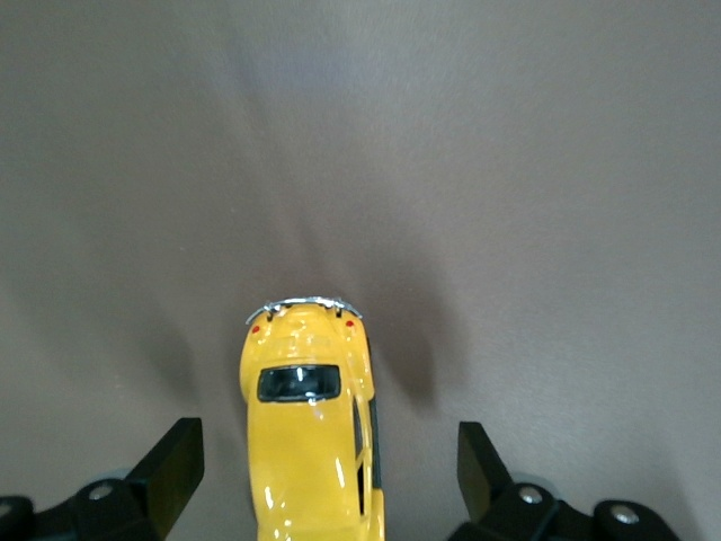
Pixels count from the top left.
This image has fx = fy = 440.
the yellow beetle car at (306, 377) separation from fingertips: 4.1 cm.
